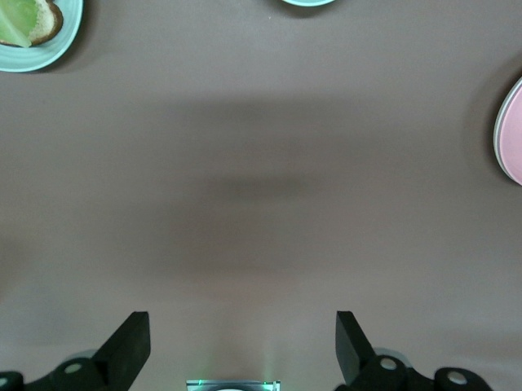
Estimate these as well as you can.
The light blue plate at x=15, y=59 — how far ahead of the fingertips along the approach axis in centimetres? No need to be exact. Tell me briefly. 23 centimetres.
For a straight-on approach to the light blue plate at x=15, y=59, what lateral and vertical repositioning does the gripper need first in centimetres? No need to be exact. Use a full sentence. Move 29 centimetres to the left and 21 centimetres up to align with the light blue plate at x=15, y=59.
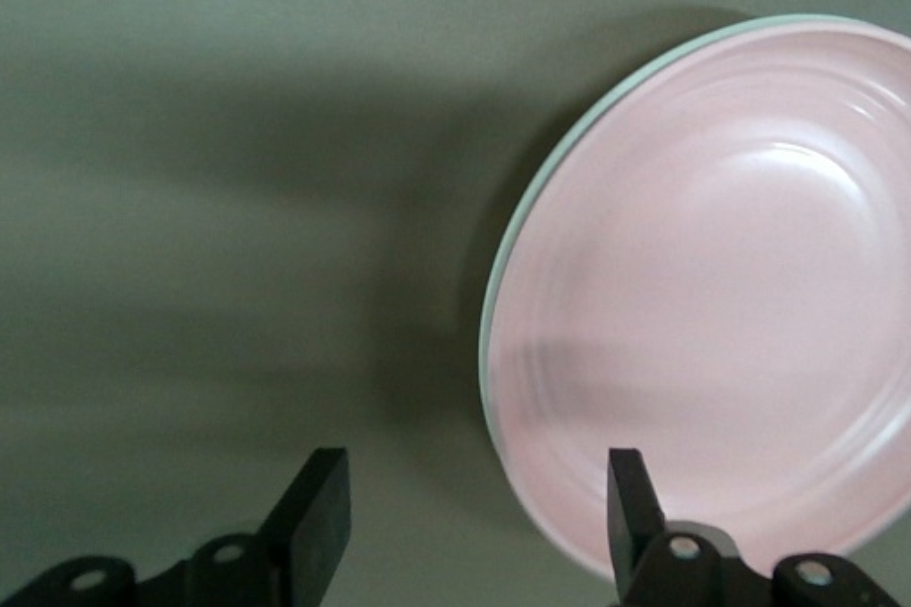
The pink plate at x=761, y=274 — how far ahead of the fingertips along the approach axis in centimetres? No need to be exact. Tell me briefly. 8 centimetres.
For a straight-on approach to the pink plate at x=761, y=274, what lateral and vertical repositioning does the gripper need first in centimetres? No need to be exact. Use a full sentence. Move 9 centimetres to the right and 4 centimetres up to align with the pink plate at x=761, y=274.
